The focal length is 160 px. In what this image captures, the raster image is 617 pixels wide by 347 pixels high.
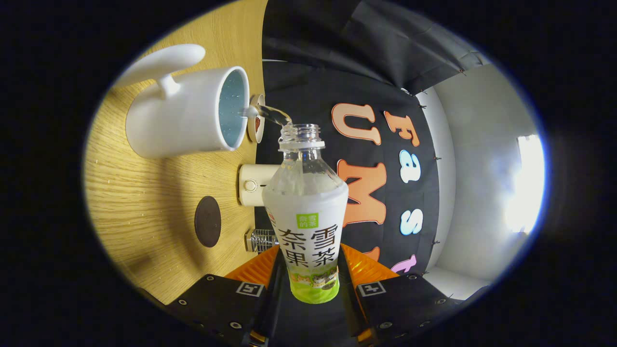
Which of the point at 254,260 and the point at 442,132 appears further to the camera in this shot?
the point at 442,132

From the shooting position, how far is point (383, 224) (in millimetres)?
769

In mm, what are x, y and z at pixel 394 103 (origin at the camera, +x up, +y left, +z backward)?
(689, -640, -988)

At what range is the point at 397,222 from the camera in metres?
0.805

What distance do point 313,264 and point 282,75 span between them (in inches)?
41.88

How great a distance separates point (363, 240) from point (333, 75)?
1184 mm

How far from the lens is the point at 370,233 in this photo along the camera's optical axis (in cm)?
73.6

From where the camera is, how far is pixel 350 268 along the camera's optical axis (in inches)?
3.74

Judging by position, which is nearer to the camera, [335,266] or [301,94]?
[335,266]

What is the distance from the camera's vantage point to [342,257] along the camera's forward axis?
11.8cm

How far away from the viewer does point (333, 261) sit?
0.111 m

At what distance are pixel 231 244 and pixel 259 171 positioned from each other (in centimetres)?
20.6

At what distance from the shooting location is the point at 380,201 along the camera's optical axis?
2.555 feet

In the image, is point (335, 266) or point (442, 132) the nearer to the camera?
point (335, 266)

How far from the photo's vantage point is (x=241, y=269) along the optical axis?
0.090m

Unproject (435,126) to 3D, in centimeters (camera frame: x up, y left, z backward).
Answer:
(66.3, -133.0, -124.0)

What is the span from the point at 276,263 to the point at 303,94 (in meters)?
0.925

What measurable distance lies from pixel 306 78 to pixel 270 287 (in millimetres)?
1081

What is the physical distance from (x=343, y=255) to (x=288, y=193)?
0.083 meters

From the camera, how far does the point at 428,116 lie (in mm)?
1223

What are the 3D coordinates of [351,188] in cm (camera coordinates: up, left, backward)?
(-4.9, -18.3, -73.0)

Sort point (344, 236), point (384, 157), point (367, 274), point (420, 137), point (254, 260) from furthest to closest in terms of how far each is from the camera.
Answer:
point (420, 137) > point (384, 157) > point (344, 236) > point (254, 260) > point (367, 274)

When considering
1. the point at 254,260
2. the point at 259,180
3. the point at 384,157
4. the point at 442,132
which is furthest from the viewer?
the point at 442,132
